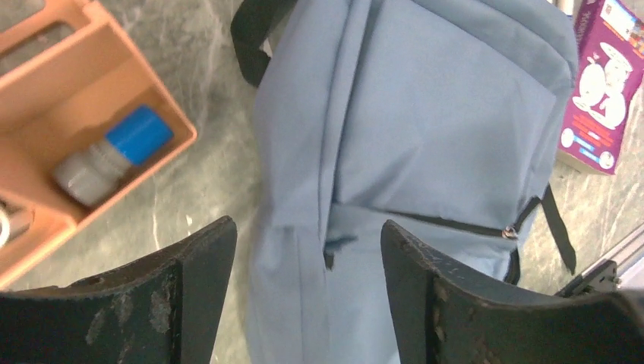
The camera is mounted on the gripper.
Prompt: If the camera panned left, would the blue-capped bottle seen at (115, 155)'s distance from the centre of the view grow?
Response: no

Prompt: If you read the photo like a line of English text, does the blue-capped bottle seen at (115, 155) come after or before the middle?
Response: before

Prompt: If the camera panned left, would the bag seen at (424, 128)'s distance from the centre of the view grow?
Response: yes

